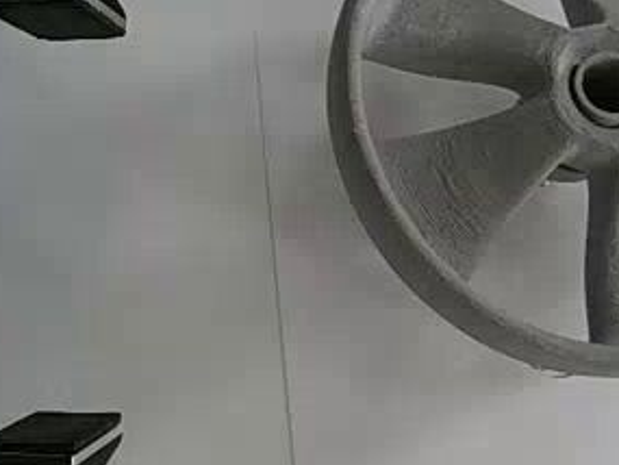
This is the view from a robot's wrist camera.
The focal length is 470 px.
### How far does point [572, 320] lie from the point of view of this shot in m? Digits only.
0.309

### Using depth, how far is point [444, 368] from point [572, 320] in m? Digits only.
0.096

### depth from camera for point [444, 368]
In m, please. Digits only.
0.313

